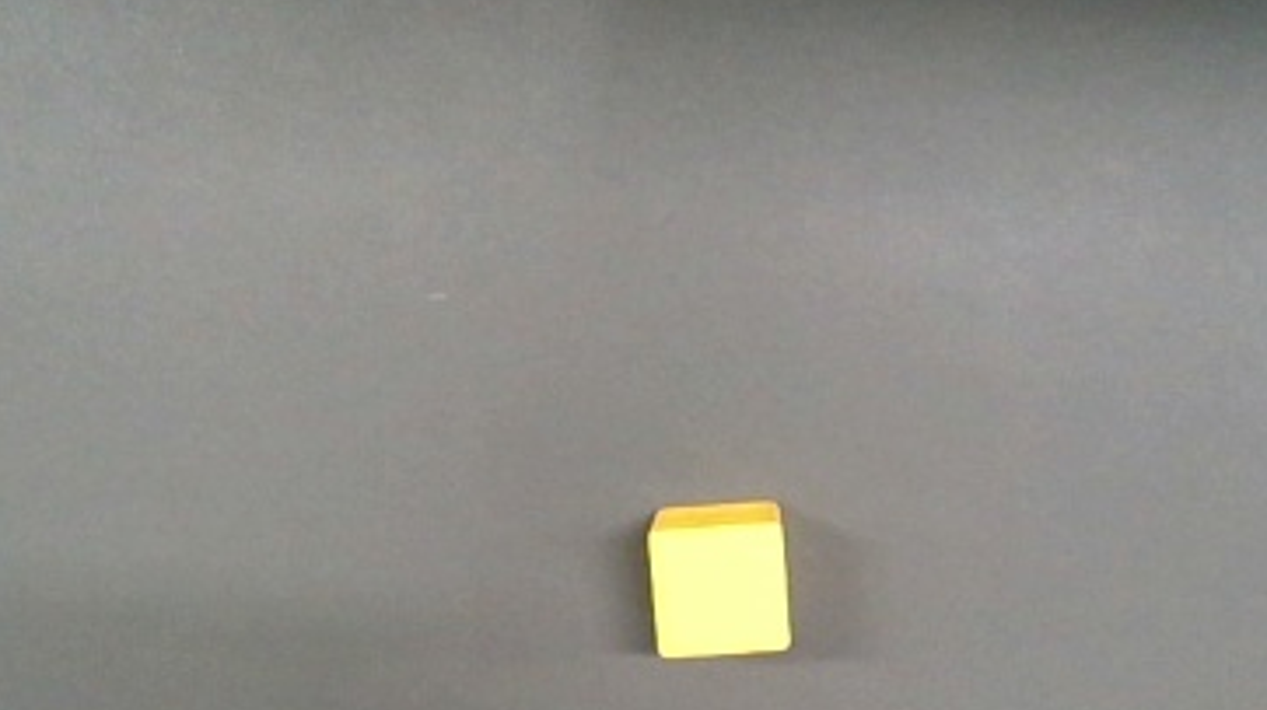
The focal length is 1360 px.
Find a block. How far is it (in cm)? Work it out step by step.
Location: (715, 554)
Edges: (651, 585), (787, 575)
Size in the image = √((787 − 651)² + (585 − 575)²) = 136 px
Real size ≈ 5.0 cm
Distance from the camera = focal length × real size ÷ size in the image = 1360 × 5.0 ÷ 136 = 50.0 cm
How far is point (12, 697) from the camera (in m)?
0.58
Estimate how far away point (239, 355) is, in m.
0.55
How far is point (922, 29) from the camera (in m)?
0.52
